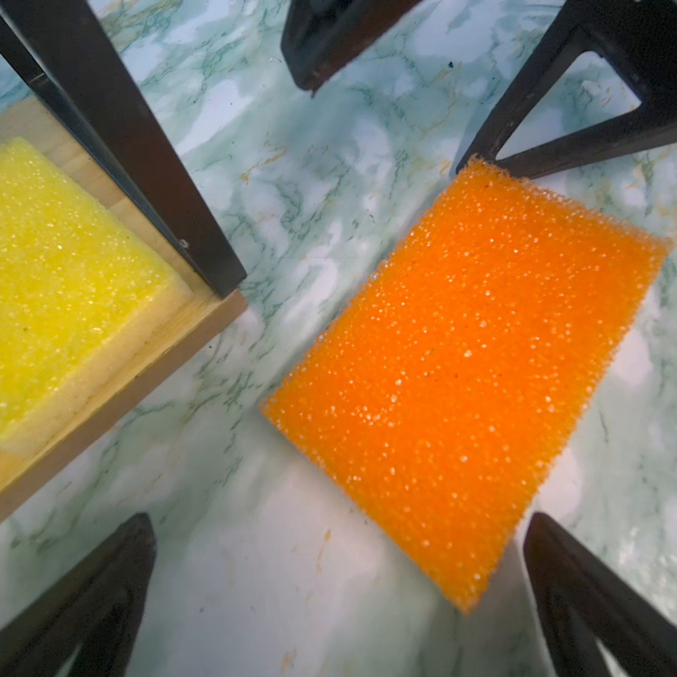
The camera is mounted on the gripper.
(1) To make the black frame bar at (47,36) as far from the camera as the yellow sponge at (28,288), which way would the black frame bar need to move, toward the camera or away from the camera?
Solution: away from the camera
(2) Suppose the orange sponge at (432,401) leans over sideways onto the black frame bar. Which side of the orange sponge at (432,401) should be propped, right or left, camera's view?
Solution: left
(3) Would moving the gripper left in the camera's view bring it closer to the yellow sponge at (28,288)?
Solution: yes
(4) Which vertical rule-of-thirds line is the black frame bar nearer to: right or left?
Solution: left
(5) If a flashlight at the orange sponge at (432,401) were aimed straight at the yellow sponge at (28,288), which way across the photo would its beam point, left or right?
Solution: left
(6) Suppose a leash fixed at the camera lets a toy go as far as the black frame bar at most. Could the toy get to the yellow sponge at (28,288)?
Solution: no
